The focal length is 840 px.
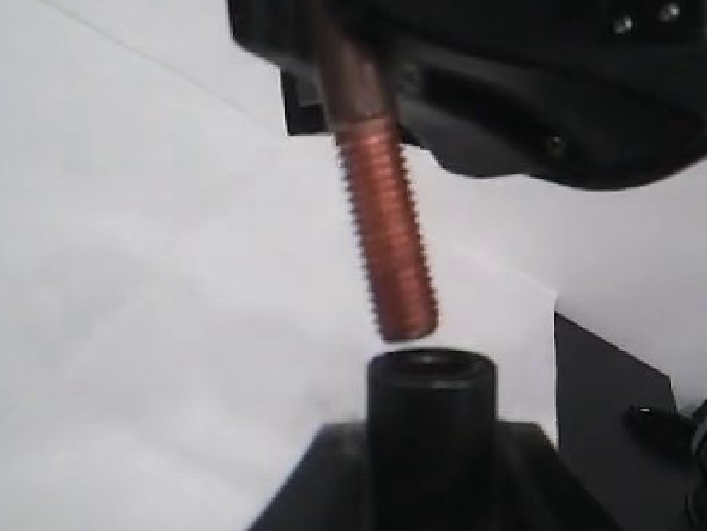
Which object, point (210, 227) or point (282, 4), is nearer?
point (282, 4)

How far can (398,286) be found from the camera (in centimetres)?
10.7

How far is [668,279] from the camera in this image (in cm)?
75.0

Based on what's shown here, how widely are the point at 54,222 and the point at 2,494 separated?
0.18 m

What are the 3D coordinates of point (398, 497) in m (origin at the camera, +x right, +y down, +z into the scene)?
(0.006, 0.028, 0.104)

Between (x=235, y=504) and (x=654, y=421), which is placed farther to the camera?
(x=654, y=421)

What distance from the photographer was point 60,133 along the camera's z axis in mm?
581

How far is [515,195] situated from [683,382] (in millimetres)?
260

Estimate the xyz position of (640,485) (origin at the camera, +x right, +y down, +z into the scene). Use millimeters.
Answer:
(212, 162, 616)

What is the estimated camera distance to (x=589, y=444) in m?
0.63

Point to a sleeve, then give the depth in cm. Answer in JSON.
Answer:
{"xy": [424, 421], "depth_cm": 10.2}

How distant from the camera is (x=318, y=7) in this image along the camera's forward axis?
0.11m

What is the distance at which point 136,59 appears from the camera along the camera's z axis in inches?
27.99

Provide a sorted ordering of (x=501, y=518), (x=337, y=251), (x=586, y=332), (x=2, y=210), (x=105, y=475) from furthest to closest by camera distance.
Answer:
(x=586, y=332), (x=337, y=251), (x=2, y=210), (x=105, y=475), (x=501, y=518)

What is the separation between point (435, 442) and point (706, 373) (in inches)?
30.49

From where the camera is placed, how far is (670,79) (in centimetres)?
12.7

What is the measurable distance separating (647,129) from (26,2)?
670mm

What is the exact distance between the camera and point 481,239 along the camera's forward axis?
0.77 m
